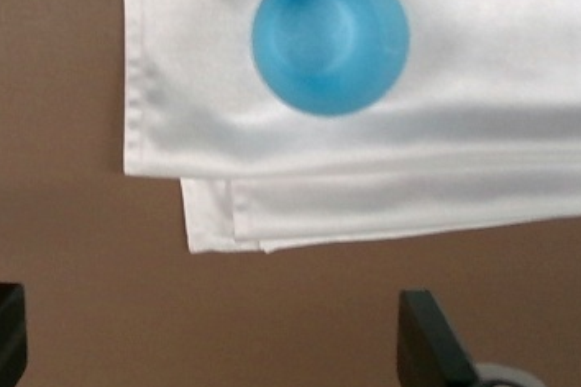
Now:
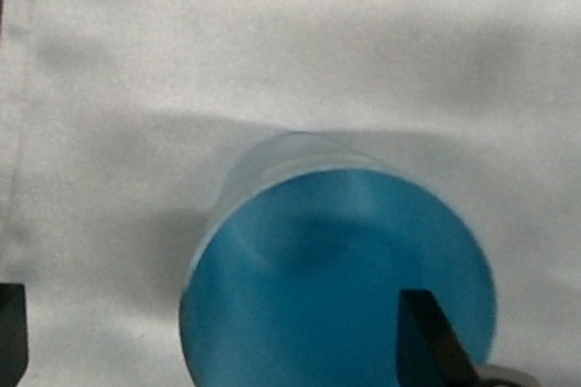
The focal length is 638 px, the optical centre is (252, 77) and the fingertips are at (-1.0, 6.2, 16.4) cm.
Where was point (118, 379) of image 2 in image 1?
[221, 145]
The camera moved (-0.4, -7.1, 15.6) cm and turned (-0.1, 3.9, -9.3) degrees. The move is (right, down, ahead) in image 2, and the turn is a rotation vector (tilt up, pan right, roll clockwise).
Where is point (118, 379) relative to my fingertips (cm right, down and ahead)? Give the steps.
Match in image 1: (221, 145)
Lens distortion: small
With the camera's turn undone = (221, 145) rotated by (0.1, -3.9, 9.3) degrees = (167, 135)
Disparity in y = 135 - 379 = -244 px
Pixels from centre = 135 - 77 = 58 px
Depth = (focal length * move down - pixels from centre * move ahead) / disparity = (638 * (-7.1) - 58 * 15.6) / (-244) = (-4529.8 - 904.8) / (-244) = -5434.6 / (-244) = 22.3 cm
Right of the camera = (x - centre x) * depth / focal length = (118 - 252) * 22.3 / 638 = -4.7 cm
Down from the camera = (y - centre y) * depth / focal length = (379 - 77) * 22.3 / 638 = 10.6 cm
From the fingertips = (right, down, depth) - fingertips = (-4.7, 10.6, 22.3) - (-1.0, 6.2, 16.4) = (-3.7, 4.4, 5.9) cm
Between the fingers? no
